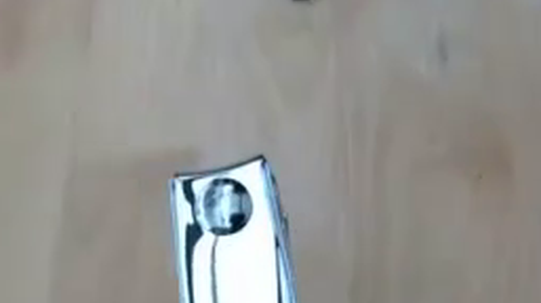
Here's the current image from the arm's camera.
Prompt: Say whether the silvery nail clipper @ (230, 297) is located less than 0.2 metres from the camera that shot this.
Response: Yes

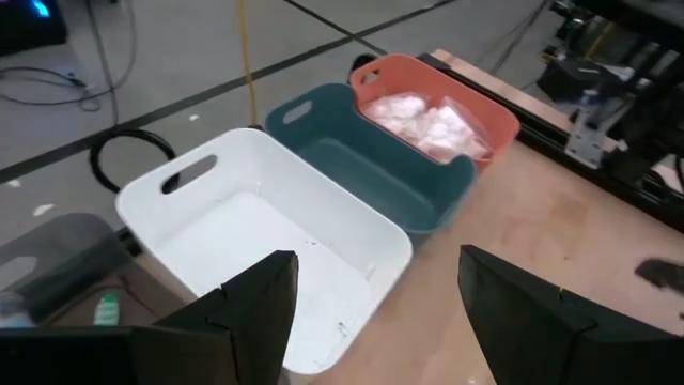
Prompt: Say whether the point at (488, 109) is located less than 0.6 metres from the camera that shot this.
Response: Yes

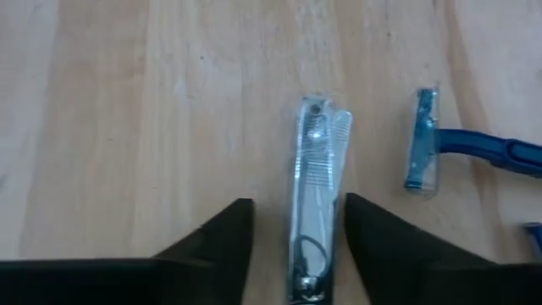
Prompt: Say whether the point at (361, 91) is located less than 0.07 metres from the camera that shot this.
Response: No

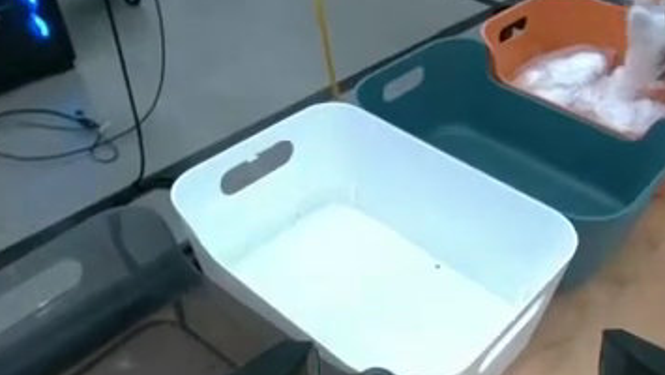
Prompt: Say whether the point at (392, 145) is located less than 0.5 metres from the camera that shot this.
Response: Yes

